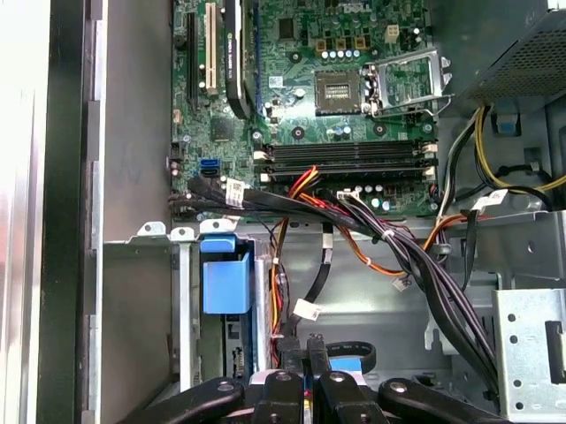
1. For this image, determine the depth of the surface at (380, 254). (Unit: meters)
About 0.326 meters.
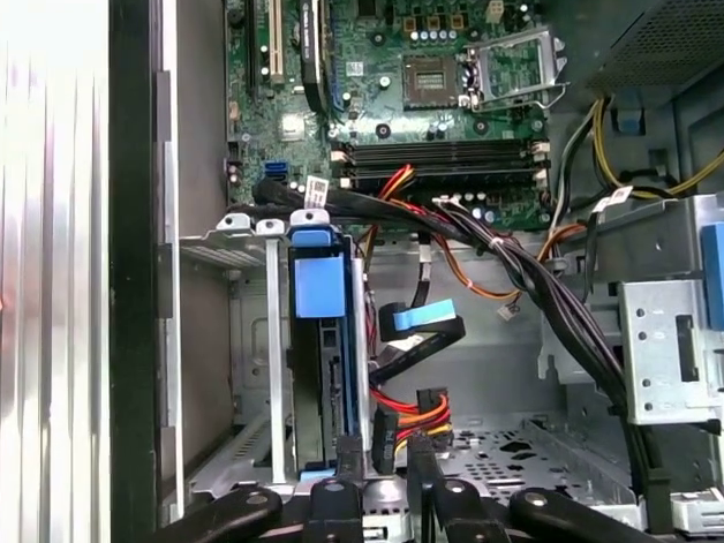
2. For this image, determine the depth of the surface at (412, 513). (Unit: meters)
About 0.130 meters.
